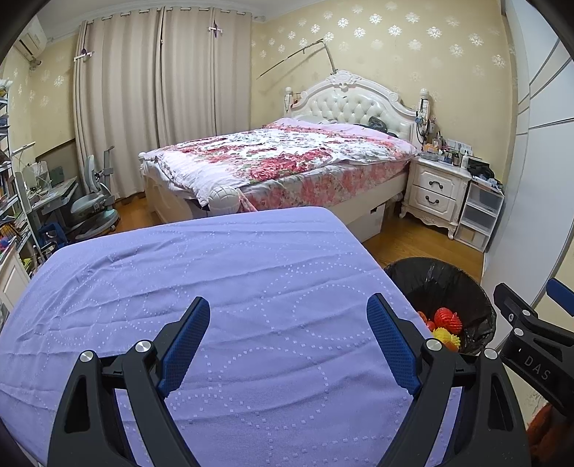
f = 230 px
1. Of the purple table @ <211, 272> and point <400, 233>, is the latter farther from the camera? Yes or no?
Yes
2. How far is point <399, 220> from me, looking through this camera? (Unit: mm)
Point <399, 220> sits about 1759mm away.
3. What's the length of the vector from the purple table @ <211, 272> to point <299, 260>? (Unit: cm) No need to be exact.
Estimated: 13cm.
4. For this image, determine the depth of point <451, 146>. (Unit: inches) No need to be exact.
Somewhere near 60in.
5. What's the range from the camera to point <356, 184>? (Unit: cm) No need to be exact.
Close to 112cm.
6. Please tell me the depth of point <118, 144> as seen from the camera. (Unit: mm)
About 1929mm.
